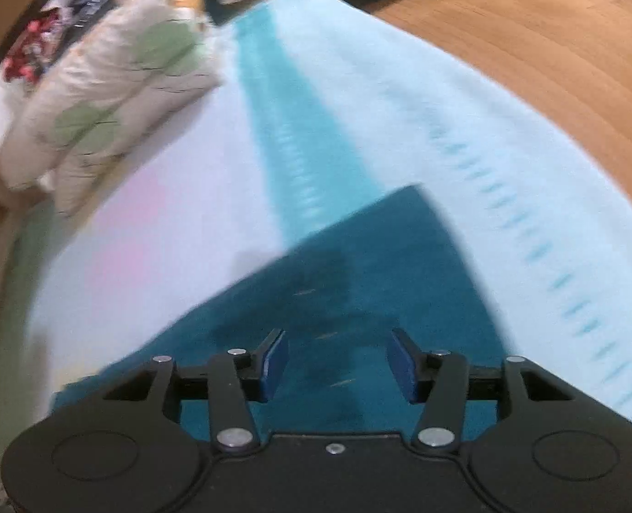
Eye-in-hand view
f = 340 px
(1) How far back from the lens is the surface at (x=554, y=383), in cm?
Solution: 6.7
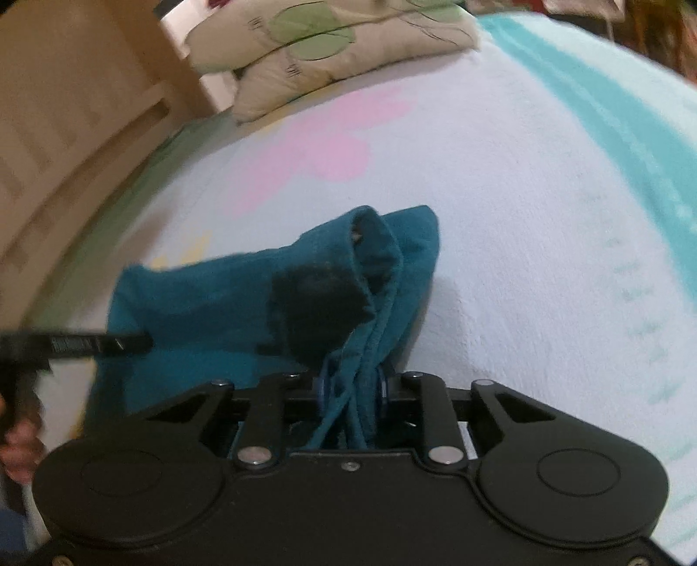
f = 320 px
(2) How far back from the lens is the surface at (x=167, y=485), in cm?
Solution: 4.3
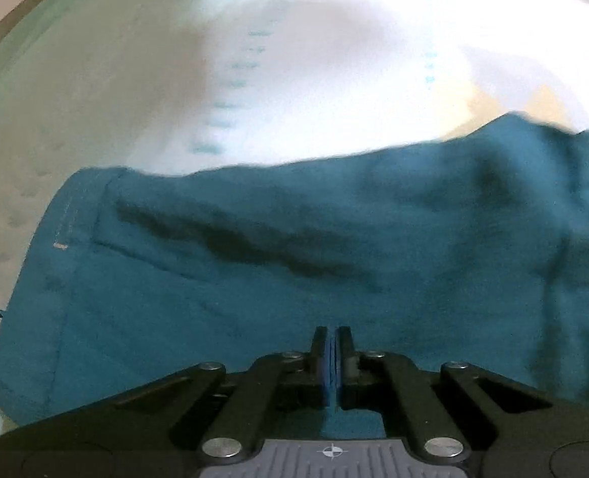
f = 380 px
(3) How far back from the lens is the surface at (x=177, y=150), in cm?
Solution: 23.5
